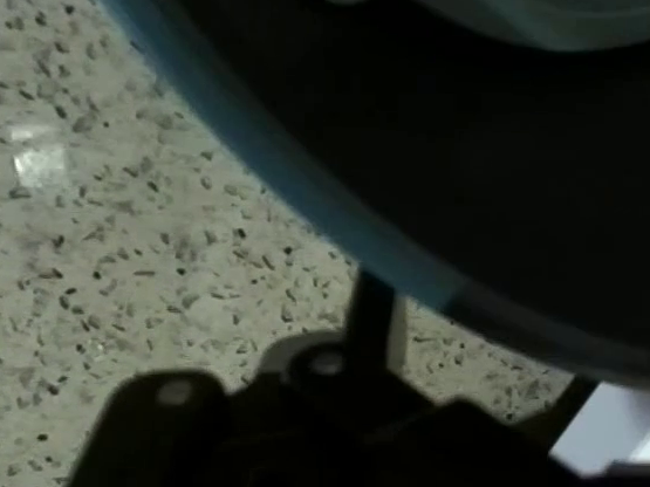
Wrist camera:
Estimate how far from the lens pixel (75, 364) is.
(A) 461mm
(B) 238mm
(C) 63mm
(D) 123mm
(B)

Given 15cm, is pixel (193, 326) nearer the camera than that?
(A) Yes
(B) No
(B)

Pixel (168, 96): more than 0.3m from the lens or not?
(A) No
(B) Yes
(A)

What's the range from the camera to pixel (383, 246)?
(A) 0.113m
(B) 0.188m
(A)

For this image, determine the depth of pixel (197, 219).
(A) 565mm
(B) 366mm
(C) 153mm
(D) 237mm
(D)

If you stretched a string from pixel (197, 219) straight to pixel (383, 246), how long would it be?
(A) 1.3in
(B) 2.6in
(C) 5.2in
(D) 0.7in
(C)

